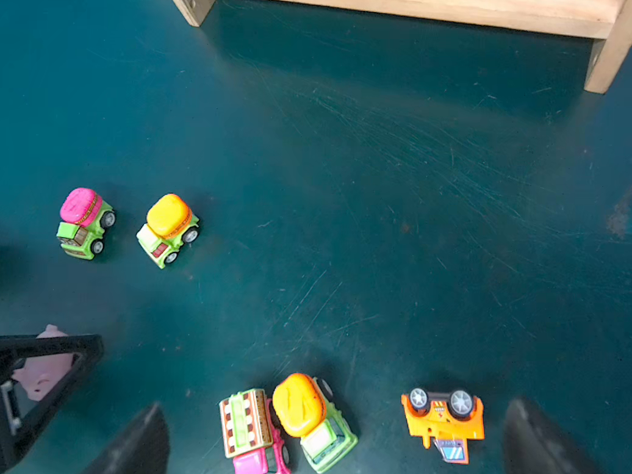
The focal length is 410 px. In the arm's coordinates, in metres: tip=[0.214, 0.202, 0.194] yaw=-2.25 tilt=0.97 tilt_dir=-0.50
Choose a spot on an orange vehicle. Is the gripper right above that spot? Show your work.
Orange vehicle: pixel (445, 416)
Going straight down, the gripper lands at: (394, 419)
Offset right in the picture ≈ 0.031 m
Offset up in the picture ≈ 0.002 m
Picture right, in the arm's axes = (cos(yaw), sin(yaw)) = (cos(-2.25), sin(-2.25)) = (-0.628, -0.778)
Picture up, in the arm's axes = (-sin(yaw), cos(yaw)) = (0.778, -0.628)
Move = offset right · picture right + offset up · picture up = 0.031 · (-0.628, -0.778) + 0.002 · (0.778, -0.628) = (-0.018, -0.025) m
Target = tip + move = (0.214, 0.202) + (-0.018, -0.025) = (0.196, 0.177) m
Length of the move = √((-0.018)² + (-0.025)²) = 0.031 m
Lined up (within 0.02 m)? 0.031 ≥ 0.02, so no
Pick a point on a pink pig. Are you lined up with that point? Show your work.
Pink pig: pixel (43, 370)
Going straight down, the gripper lands at: (394, 419)
Offset right in the picture ≈ -0.213 m
Offset up in the picture ≈ 0.026 m
Picture right, in the arm's axes = (cos(yaw), sin(yaw)) = (cos(-2.25), sin(-2.25)) = (-0.628, -0.778)
Picture up, in the arm's axes = (-sin(yaw), cos(yaw)) = (0.778, -0.628)
Move = offset right · picture right + offset up · picture up = -0.213 · (-0.628, -0.778) + 0.026 · (0.778, -0.628) = (0.154, 0.149) m
Target = tip + move = (0.214, 0.202) + (0.154, 0.149) = (0.368, 0.351) m
Length of the move = √(0.154² + 0.149²) = 0.214 m
Lined up (within 0.02 m)? 0.214 ≥ 0.02, so no
